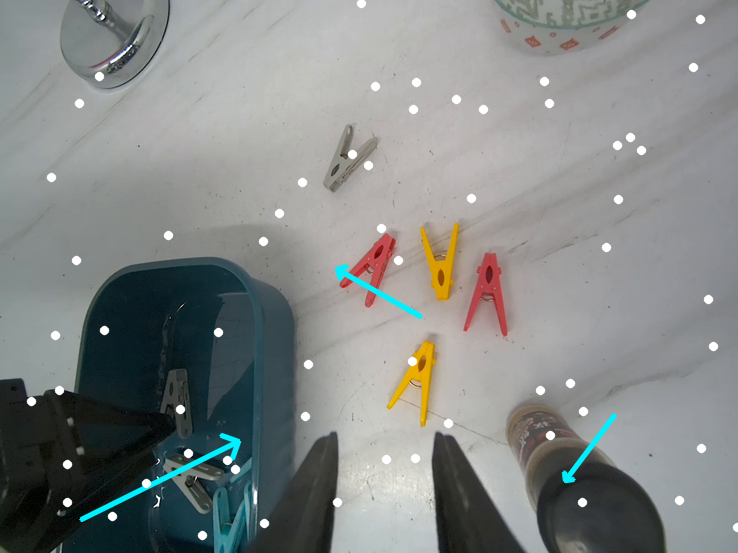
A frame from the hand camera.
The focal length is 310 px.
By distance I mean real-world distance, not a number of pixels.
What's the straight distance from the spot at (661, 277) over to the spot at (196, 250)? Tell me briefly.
About 38.8 centimeters.

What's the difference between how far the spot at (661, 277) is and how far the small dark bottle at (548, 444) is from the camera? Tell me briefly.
About 5.5 centimeters further away.

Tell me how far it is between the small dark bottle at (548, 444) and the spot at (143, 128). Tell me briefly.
It comes to 47.1 centimeters.

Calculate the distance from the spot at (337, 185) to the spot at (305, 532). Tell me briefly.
It comes to 24.9 centimeters.

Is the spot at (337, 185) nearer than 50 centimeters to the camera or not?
yep

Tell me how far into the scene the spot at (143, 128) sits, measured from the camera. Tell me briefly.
I'd estimate 36.9 centimeters.

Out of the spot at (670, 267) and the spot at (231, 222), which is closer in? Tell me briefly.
Should be the spot at (670, 267).

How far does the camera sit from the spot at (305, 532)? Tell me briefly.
I'd say 6.5 centimeters.

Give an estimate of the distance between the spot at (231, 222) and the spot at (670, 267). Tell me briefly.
Approximately 35.8 centimeters.

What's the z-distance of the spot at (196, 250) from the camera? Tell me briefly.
I'd estimate 31.9 centimeters.

